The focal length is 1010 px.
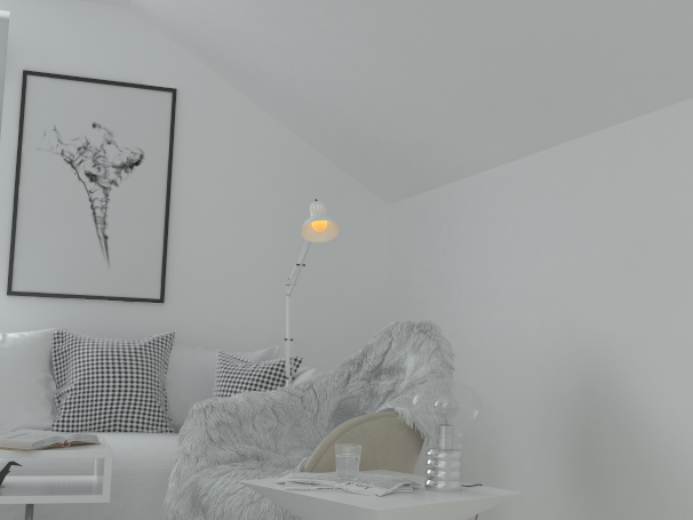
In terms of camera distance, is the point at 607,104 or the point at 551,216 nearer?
the point at 607,104

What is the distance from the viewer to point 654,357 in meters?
2.98

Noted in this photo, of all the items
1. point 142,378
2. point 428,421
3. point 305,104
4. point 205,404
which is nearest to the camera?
point 428,421

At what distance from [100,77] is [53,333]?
130 cm

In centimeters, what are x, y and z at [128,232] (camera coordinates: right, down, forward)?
(-106, -13, 500)

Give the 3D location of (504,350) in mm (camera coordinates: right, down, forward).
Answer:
(621, 354, 3948)

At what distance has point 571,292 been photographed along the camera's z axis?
137 inches

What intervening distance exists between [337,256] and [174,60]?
129cm

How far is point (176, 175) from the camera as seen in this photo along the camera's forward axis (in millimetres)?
5094

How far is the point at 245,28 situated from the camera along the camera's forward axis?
4417 mm

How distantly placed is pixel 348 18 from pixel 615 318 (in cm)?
148

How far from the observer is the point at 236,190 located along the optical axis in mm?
5173

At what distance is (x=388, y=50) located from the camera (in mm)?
3788

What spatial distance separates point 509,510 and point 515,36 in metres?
1.78

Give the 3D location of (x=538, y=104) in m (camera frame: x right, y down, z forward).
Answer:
(0.66, -0.54, 3.47)

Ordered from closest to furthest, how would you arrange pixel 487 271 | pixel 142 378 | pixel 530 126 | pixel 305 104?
pixel 530 126
pixel 487 271
pixel 142 378
pixel 305 104

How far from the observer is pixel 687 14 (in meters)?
2.57

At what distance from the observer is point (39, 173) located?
4.89m

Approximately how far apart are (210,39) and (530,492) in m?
2.54

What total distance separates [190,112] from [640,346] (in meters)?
2.85

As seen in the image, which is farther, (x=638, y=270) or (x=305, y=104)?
(x=305, y=104)

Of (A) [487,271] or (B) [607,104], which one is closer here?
(B) [607,104]

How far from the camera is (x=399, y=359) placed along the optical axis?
3.47 metres
